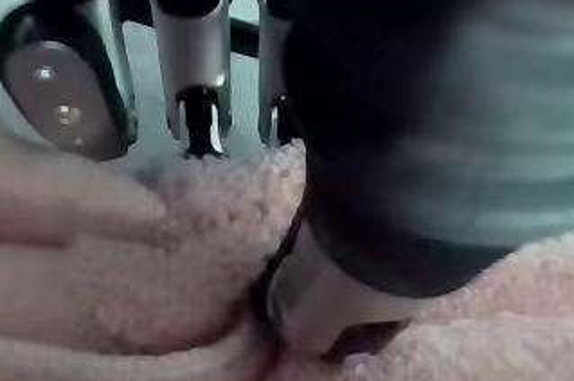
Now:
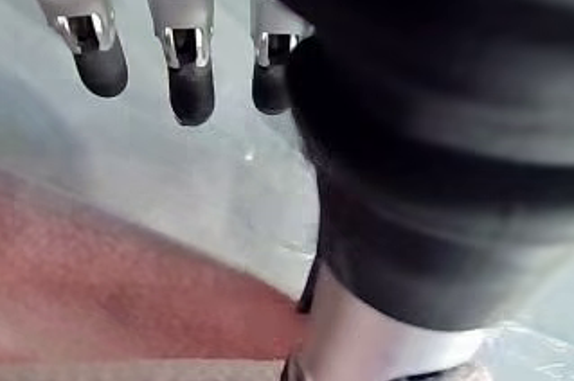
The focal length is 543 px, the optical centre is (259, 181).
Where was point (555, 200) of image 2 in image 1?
on the gripper
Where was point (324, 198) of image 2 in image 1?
on the gripper
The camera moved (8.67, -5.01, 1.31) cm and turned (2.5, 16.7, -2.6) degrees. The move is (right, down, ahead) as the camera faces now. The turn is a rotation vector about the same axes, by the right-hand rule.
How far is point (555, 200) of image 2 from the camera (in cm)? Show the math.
Same point in image 1: it moves with the camera, so can't triangulate
Depth ≈ 6.2 cm
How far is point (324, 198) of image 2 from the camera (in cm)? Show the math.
Same point in image 1: it moves with the camera, so can't triangulate
Depth ≈ 8.4 cm
